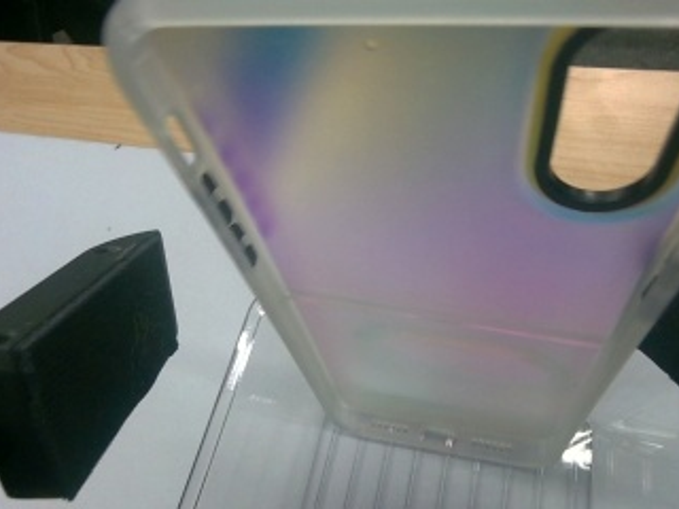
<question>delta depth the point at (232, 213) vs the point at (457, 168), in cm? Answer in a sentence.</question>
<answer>How much farther the point at (232, 213) is than the point at (457, 168) from the camera: 2 cm.</answer>
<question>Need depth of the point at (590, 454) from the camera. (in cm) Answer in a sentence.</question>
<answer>The camera is separated from the point at (590, 454) by 14 cm.</answer>
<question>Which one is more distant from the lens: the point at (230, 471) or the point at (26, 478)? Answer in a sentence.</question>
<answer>Comparing how far the point at (230, 471) and the point at (26, 478) are from the camera, the farther is the point at (230, 471).</answer>
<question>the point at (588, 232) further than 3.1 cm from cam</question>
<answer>Yes</answer>
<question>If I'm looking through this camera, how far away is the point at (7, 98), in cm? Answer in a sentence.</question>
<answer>The point at (7, 98) has a depth from the camera of 36 cm.</answer>
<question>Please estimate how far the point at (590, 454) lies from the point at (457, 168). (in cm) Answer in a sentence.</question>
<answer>Between the point at (590, 454) and the point at (457, 168), the distance is 13 cm.</answer>
